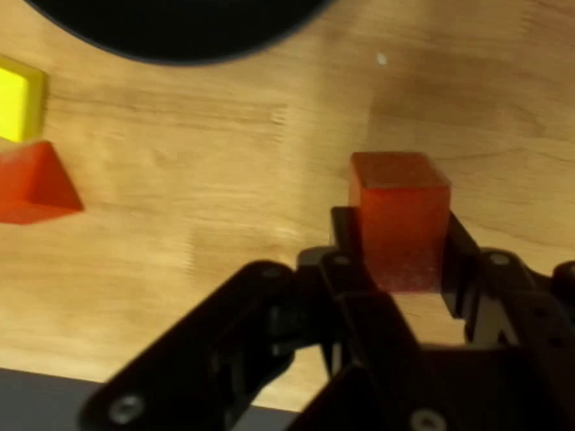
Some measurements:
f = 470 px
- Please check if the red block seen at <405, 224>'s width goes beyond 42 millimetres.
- no
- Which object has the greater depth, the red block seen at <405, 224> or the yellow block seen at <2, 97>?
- the yellow block
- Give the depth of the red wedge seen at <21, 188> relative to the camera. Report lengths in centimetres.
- ~25.2 centimetres
